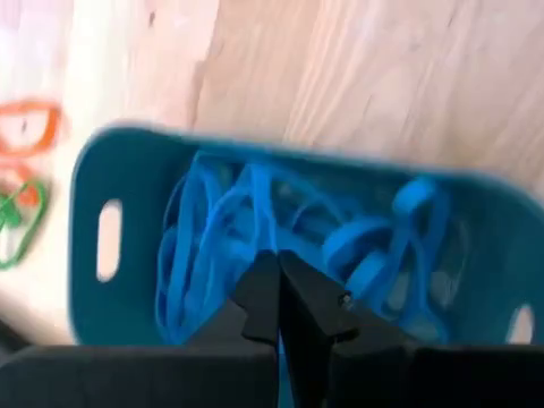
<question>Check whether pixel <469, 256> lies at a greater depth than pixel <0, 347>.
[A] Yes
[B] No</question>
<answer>B</answer>
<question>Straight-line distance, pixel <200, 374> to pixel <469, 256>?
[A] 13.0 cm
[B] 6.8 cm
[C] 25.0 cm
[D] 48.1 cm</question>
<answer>A</answer>
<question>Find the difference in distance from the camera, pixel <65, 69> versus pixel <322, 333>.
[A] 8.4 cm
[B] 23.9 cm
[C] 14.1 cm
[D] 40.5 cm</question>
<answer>C</answer>
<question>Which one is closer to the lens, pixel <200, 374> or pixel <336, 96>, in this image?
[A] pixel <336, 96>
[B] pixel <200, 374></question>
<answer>B</answer>
